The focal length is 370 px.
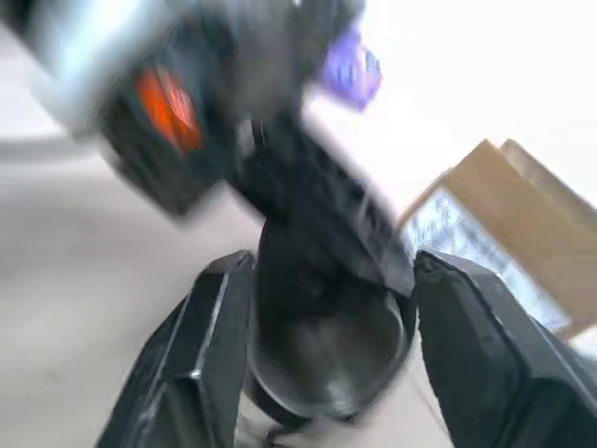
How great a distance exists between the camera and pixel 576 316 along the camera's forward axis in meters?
0.24

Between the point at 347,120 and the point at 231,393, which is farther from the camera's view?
the point at 347,120

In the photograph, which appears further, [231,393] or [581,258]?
[581,258]

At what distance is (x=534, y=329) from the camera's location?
0.06m

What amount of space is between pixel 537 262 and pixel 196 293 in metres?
0.26

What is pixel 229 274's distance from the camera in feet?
0.25

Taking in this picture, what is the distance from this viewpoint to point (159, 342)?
6.2 cm

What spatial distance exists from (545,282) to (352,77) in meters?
0.34

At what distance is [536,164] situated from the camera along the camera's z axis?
29.4 centimetres

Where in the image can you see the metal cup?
[326,356]

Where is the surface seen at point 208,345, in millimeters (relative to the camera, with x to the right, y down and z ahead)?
(-14, 20, 61)

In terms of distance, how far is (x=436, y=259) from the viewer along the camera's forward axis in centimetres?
8.5

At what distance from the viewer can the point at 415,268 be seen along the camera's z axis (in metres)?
0.10

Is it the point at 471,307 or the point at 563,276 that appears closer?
the point at 471,307

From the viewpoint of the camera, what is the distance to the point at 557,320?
0.25 meters

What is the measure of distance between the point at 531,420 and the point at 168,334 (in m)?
0.06

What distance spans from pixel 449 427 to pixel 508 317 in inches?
1.09

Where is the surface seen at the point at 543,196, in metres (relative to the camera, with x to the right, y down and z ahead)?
(0.162, -0.019, 0.238)
